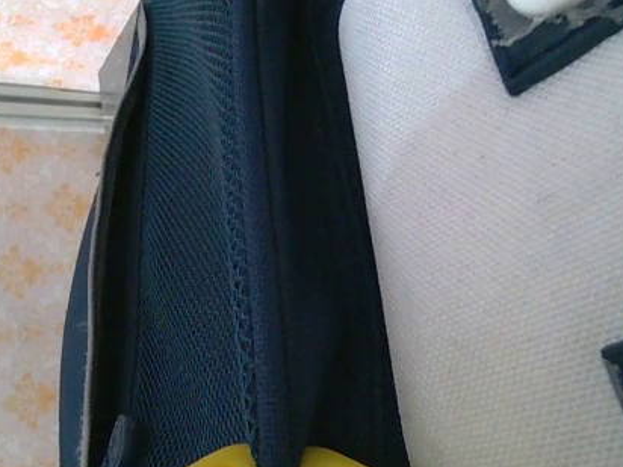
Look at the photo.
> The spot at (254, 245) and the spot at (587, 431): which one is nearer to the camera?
The spot at (587, 431) is nearer the lens.
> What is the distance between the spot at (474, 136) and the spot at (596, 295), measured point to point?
~31 millimetres
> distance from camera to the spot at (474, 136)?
95 millimetres from the camera.
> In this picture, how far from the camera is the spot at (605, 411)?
Close to 77 millimetres.
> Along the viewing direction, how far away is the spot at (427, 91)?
Close to 102 millimetres.
